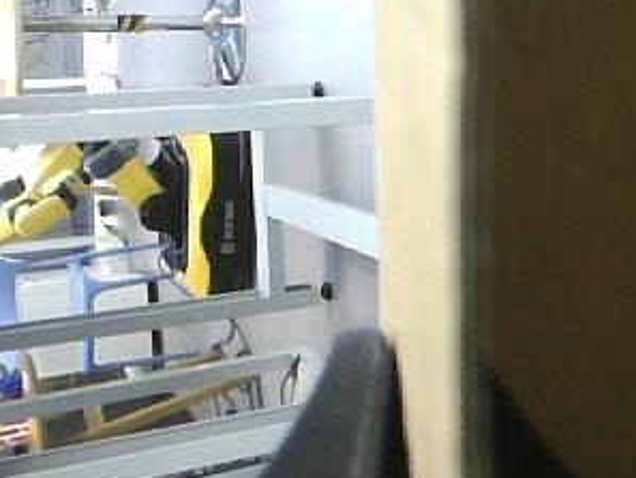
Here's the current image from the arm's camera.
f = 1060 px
how far the point at (x=11, y=33) from the point at (x=455, y=341)
Give it in cm. Reply in plain English. The point at (x=11, y=33) and the point at (x=455, y=341) sit about 231.1 cm from each other.
camera to the point at (x=11, y=33) distance pls
Give it in cm. Reply in plain English. From the look of it, the point at (x=11, y=33) is 226.7 cm from the camera.
Check if the point at (x=360, y=421) is closer to camera than the point at (x=221, y=33). Yes.
How far does the point at (x=452, y=318) lie from the point of view of this shot, in cm? Reply in plain English. The point at (x=452, y=318) appears at a camera distance of 9.6 cm.
